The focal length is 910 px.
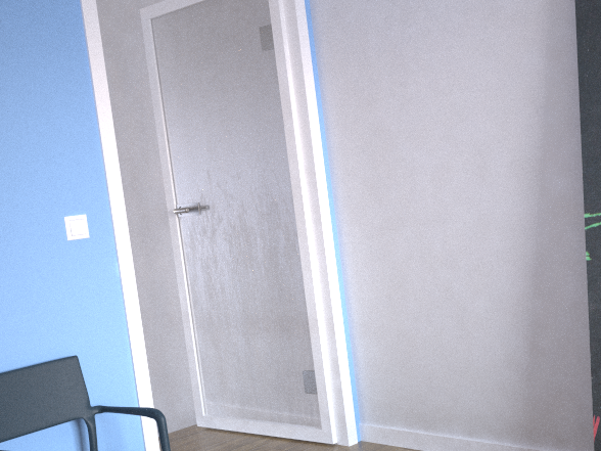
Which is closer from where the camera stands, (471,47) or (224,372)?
(471,47)

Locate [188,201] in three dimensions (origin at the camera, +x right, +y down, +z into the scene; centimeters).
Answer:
(-54, -11, 442)

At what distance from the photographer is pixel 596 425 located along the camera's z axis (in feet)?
9.28

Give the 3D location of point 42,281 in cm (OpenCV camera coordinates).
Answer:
(-84, 19, 301)

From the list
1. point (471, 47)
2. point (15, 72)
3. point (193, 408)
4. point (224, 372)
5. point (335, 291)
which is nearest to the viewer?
point (15, 72)

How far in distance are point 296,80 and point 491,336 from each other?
1.35m

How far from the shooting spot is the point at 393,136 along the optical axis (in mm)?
3609

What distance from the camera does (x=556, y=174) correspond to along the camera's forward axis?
3.07 m

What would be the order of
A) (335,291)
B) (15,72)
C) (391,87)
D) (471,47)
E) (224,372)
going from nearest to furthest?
(15,72)
(471,47)
(391,87)
(335,291)
(224,372)

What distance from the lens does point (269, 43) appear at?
391 centimetres

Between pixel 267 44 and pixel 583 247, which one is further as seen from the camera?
pixel 267 44

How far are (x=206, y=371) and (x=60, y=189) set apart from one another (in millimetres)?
1662

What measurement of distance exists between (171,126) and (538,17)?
1.99 metres

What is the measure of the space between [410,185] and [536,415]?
3.32 ft

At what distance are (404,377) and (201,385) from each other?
123 centimetres

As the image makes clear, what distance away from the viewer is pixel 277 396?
414 cm

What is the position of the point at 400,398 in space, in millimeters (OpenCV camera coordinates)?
(417, 724, 3744)

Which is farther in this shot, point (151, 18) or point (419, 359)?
point (151, 18)

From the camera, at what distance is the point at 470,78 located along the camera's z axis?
10.8 ft

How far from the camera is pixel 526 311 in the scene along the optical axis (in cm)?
322

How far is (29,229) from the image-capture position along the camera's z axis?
2.99 m

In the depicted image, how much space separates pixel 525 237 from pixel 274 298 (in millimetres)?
1310

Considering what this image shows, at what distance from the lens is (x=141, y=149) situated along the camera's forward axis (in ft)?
16.3
